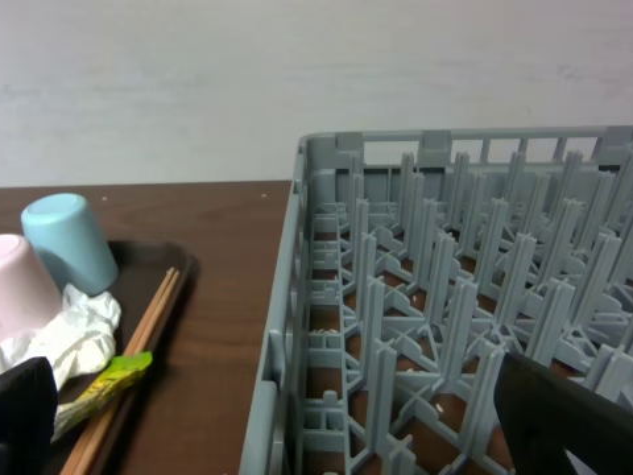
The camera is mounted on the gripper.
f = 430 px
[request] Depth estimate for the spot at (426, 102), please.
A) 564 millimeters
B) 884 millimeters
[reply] A
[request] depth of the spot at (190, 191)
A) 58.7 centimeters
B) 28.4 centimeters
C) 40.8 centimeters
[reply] A
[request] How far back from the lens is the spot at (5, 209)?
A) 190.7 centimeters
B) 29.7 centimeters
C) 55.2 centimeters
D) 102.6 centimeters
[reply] C
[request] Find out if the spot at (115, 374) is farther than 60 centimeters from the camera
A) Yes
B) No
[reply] B
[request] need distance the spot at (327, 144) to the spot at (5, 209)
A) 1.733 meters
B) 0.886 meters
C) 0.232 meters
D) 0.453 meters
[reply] D
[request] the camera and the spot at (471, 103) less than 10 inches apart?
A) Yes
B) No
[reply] B
